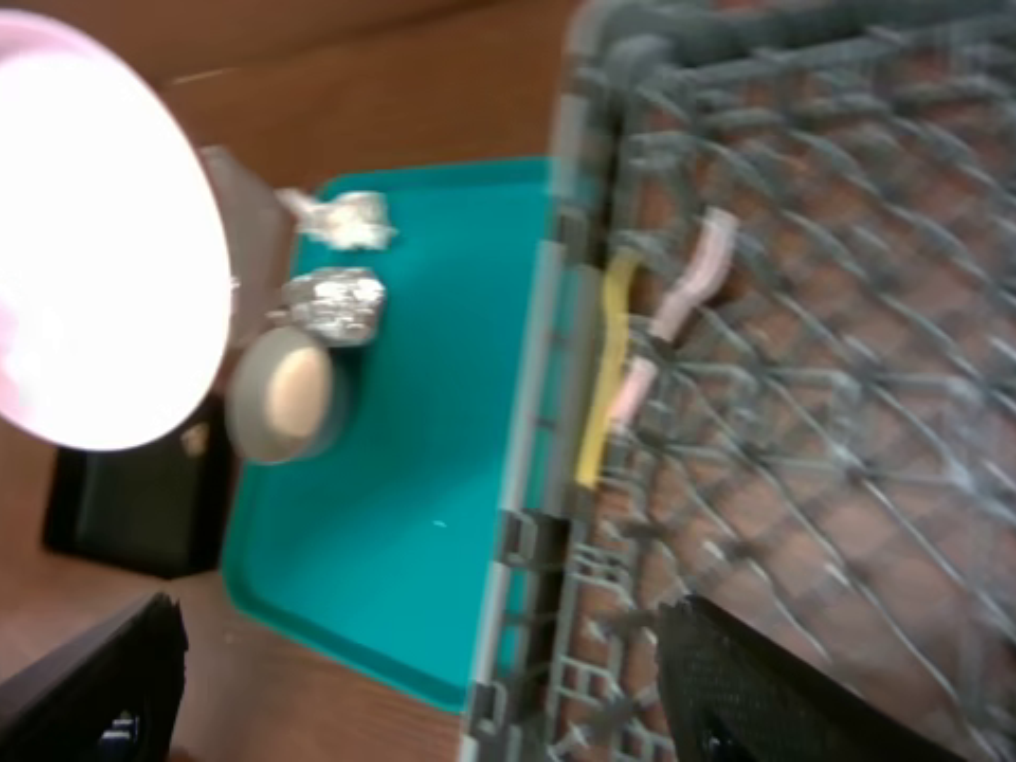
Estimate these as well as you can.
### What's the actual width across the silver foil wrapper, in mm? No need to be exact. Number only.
87

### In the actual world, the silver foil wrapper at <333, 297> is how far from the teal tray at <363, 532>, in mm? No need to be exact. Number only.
203

